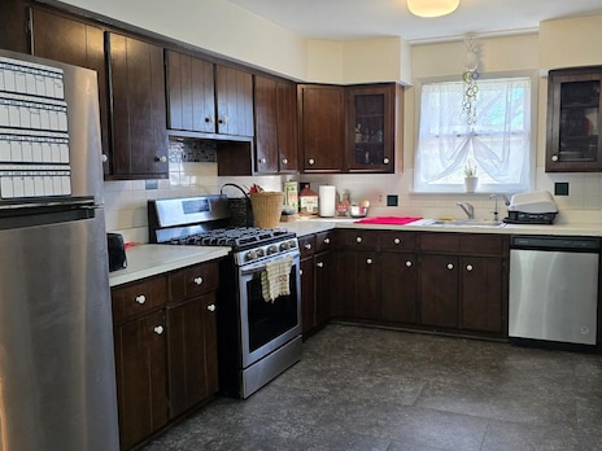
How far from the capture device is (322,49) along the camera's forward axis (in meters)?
4.85

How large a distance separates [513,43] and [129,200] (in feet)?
11.2

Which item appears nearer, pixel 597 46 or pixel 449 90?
pixel 597 46

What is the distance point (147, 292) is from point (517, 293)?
2.78 metres

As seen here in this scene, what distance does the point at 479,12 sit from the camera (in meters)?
3.95

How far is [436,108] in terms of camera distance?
496 cm

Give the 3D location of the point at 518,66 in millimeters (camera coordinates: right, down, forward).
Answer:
(1876, -1371, 4592)

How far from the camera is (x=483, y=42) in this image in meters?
4.70

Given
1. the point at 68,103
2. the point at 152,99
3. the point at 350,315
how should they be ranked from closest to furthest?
the point at 68,103 → the point at 152,99 → the point at 350,315

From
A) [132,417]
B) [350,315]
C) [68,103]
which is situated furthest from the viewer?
[350,315]

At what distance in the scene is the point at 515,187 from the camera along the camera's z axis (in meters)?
4.69

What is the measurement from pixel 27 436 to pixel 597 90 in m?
4.26

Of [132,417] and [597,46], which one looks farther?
[597,46]

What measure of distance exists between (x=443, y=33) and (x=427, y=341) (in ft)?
8.52

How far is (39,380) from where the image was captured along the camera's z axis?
1.93 meters

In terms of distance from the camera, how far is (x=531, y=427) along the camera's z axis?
9.26 feet

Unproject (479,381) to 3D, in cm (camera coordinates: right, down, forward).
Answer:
(116, 102, 346)

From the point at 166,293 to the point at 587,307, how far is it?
9.75 ft

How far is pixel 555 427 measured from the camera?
2.81 m

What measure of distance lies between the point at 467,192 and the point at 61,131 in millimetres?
3669

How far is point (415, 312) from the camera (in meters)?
4.47

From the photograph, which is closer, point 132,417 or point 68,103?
point 68,103

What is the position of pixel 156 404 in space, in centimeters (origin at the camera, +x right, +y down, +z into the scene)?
(-72, 90, 276)
